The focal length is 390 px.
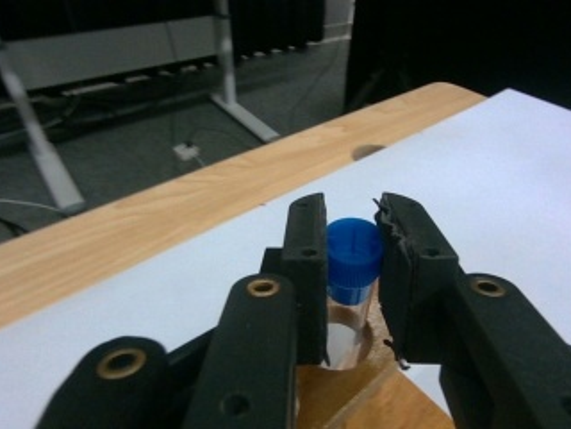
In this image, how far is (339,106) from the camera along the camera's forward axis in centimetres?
185.9

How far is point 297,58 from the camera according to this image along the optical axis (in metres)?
2.331

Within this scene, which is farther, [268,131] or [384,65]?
[268,131]

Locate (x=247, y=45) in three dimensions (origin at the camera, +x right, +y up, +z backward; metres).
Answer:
(-0.211, 0.944, -2.189)

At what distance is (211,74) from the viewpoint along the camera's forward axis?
210.2cm

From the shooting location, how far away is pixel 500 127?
0.409 meters

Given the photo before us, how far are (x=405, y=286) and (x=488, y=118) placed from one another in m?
0.426

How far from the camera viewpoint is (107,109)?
174.9 cm

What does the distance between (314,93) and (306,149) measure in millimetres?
1653

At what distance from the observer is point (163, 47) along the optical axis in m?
1.511

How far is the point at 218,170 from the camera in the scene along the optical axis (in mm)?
369

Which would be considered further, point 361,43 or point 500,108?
point 361,43

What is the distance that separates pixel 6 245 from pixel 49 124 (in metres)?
1.542

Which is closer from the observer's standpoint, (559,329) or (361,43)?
(559,329)

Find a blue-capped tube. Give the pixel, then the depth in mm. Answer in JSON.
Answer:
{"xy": [352, 283], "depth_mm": 91}

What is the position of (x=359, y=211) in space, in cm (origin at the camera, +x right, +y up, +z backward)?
(5.7, 0.2, -29.6)

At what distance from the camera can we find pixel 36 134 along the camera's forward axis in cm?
136.5

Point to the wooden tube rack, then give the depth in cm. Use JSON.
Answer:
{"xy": [357, 394], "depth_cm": 10.5}
